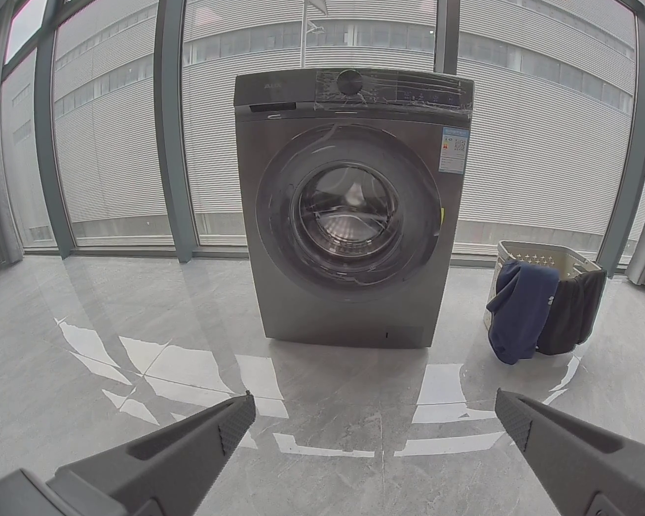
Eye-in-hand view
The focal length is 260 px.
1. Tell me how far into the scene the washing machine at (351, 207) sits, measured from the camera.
~66.1 centimetres
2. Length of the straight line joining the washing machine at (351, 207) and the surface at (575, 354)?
~103.1 centimetres
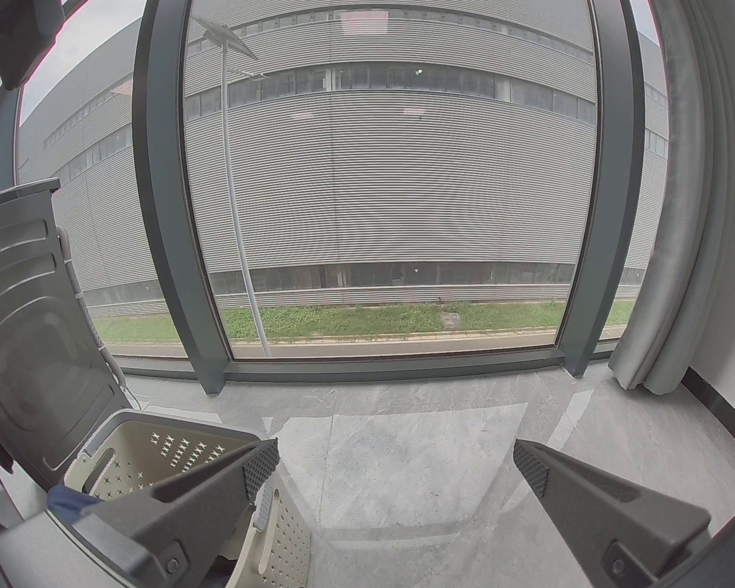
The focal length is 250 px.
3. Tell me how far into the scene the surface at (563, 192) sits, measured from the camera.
~71.7 centimetres
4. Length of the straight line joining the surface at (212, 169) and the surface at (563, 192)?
~117.8 centimetres
